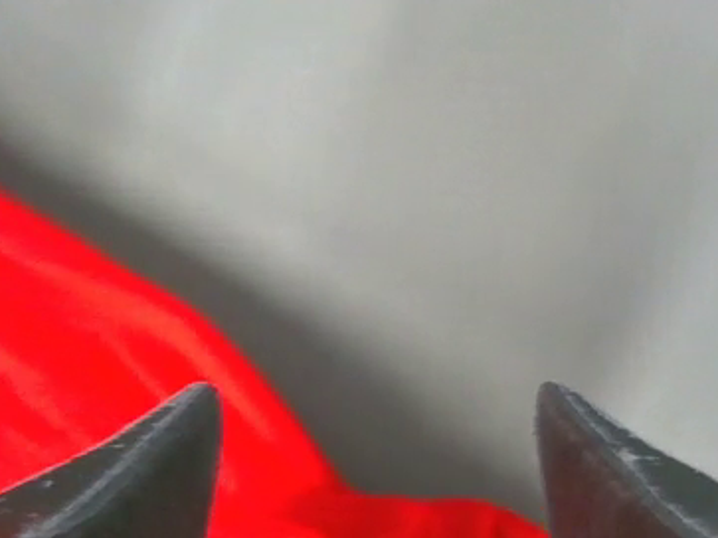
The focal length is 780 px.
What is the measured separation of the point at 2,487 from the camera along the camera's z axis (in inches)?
14.68

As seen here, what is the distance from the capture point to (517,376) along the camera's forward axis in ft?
0.969

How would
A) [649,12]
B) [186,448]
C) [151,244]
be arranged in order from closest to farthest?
[186,448]
[649,12]
[151,244]

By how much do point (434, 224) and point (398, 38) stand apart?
3.03 inches

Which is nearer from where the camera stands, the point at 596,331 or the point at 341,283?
the point at 596,331

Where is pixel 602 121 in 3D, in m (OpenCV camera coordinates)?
(0.091, -0.055, 0.288)

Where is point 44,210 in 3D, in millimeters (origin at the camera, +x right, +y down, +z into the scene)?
(-148, -27, 373)

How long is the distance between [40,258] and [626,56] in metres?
0.247

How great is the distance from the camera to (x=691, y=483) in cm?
9.4

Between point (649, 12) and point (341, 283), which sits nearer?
point (649, 12)

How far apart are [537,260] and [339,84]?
109 millimetres

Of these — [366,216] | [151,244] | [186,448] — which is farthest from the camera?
[151,244]

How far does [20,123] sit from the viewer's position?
1.240 feet

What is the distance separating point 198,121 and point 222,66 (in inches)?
1.03

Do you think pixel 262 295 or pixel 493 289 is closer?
pixel 493 289

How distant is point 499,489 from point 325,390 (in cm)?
8.1

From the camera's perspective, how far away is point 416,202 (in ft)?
1.020

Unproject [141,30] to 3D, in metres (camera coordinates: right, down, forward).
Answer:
(-0.097, -0.107, 0.357)

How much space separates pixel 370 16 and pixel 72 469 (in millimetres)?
258

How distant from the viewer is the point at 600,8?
0.289 metres

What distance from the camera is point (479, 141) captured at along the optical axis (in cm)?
30.3

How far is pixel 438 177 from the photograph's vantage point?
0.308 meters

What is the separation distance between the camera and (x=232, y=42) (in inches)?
13.42
